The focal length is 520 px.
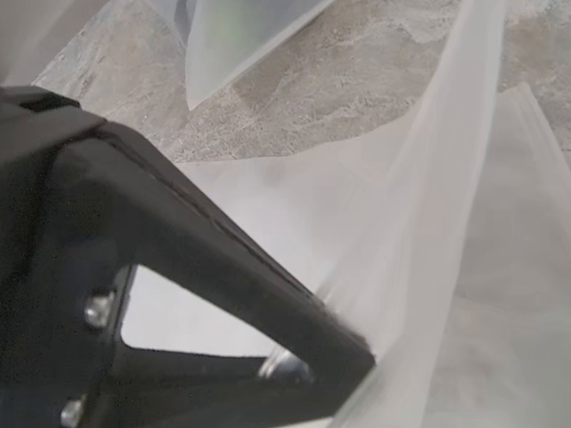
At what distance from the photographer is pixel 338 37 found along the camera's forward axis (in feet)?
1.15

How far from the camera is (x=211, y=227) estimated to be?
0.368 ft

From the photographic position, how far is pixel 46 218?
0.320ft

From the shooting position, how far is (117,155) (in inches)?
4.24

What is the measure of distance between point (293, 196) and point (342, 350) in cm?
18.9

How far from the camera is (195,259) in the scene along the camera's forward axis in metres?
0.11

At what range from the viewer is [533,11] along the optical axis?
0.29 metres

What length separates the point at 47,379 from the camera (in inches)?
4.11

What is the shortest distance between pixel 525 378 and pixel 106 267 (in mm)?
181

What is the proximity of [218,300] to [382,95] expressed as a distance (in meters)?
0.23

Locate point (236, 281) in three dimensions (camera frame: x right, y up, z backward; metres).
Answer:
(-0.011, -0.014, -0.111)

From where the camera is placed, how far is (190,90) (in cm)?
33.6

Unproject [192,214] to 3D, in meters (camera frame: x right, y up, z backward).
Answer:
(-0.020, 0.000, -0.111)

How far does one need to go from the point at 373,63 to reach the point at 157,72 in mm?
190

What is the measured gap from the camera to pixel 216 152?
35.6cm

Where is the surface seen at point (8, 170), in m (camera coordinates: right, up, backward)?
(-0.043, 0.006, -0.081)
